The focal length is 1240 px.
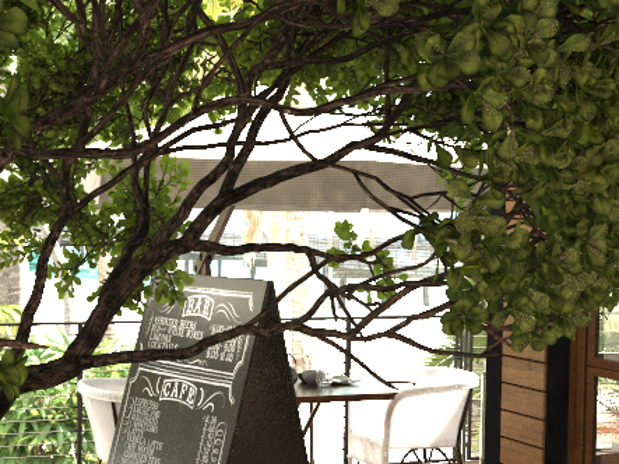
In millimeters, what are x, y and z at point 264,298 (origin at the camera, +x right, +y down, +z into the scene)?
(-162, 240, 4456)

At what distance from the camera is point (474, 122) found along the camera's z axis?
107 centimetres

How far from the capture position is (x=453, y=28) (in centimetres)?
111

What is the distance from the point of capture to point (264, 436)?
4.76m

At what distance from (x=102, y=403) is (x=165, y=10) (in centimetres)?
353

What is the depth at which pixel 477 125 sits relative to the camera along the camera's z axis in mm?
1092

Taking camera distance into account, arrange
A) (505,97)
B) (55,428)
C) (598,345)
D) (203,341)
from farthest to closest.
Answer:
(55,428)
(598,345)
(203,341)
(505,97)

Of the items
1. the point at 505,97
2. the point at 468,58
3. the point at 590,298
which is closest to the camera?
the point at 468,58

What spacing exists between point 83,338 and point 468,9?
1062 millimetres

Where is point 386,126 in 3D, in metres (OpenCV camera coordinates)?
(0.13, -0.18, 2.13)

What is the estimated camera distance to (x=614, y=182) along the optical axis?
1.13 metres

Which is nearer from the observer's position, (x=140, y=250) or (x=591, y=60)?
(x=591, y=60)

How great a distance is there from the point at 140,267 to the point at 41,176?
3.69ft

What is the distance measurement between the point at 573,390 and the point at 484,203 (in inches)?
167

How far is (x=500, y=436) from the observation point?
5.36 meters

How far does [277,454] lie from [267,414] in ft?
0.54

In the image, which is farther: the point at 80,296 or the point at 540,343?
the point at 80,296

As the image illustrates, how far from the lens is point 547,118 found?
102cm

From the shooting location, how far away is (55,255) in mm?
29664

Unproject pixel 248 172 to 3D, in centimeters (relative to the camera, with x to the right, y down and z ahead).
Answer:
(-26, -25, 519)

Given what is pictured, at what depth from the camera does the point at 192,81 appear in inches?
124

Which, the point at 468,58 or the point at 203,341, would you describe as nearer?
the point at 468,58

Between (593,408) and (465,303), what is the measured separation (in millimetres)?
3967
